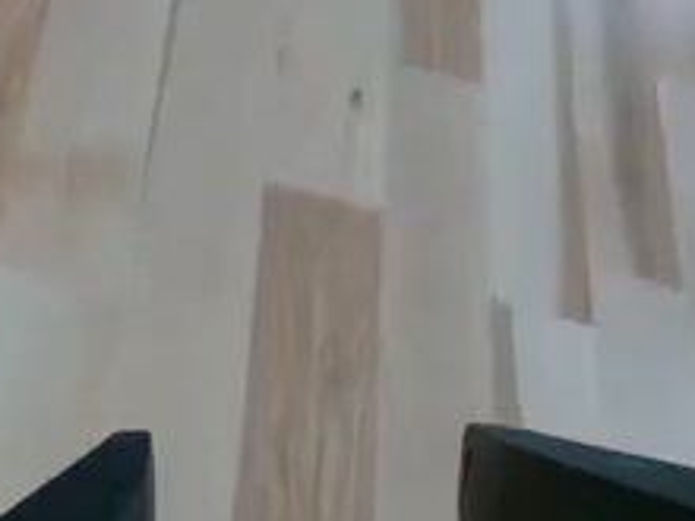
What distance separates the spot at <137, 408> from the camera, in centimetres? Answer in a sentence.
The camera is separated from the spot at <137, 408> by 30.8 cm.
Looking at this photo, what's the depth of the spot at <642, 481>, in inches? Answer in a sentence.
Looking through the camera, the spot at <642, 481> is about 3.2 in away.
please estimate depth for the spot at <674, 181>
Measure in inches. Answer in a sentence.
Seen from the camera, the spot at <674, 181> lies at a depth of 18.2 in.
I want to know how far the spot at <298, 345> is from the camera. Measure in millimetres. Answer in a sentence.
The spot at <298, 345> is at a depth of 343 mm.
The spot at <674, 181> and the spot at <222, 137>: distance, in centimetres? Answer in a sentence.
The direct distance between the spot at <674, 181> and the spot at <222, 137> works out to 20.5 cm.
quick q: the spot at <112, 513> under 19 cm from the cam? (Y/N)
Y
